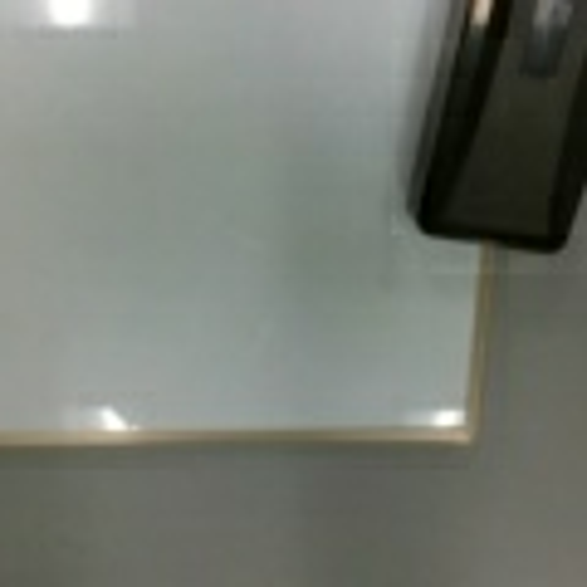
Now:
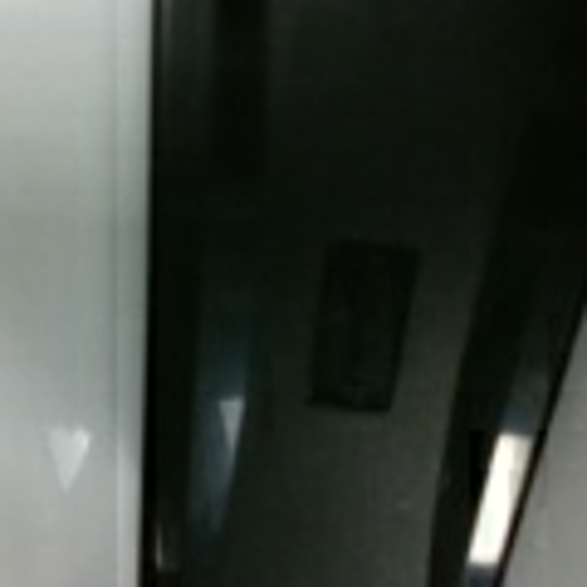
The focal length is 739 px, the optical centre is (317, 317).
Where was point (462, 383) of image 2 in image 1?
[584, 67]
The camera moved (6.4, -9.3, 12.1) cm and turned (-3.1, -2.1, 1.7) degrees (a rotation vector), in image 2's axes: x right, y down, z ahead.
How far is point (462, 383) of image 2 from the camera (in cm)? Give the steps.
Match in image 1: (584, 67)
Lens distortion: small
Without the rotation = (584, 67) rotated by (3.1, 2.1, -1.7) degrees = (612, 9)
Shift in y = 9 - 383 = -374 px
Pixels from centre = 9 - 317 = -308 px
Depth = (focal length * move down - pixels from centre * move ahead) / shift = (739 * (-9.3) - (-308) * 12.1) / (-374) = (-6872.7 - (-3726.8)) / (-374) = -3145.9 / (-374) = 8.4 cm
